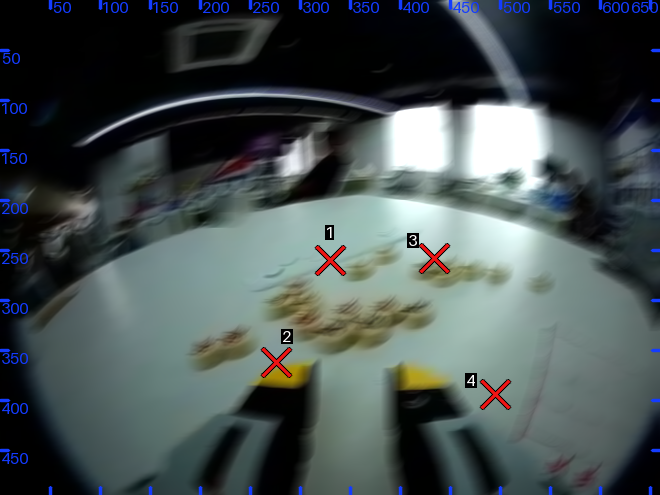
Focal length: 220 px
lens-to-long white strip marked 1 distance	30.8 cm
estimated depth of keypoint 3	30.0 cm
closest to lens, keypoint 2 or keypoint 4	keypoint 4
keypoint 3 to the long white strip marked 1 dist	15.2 cm
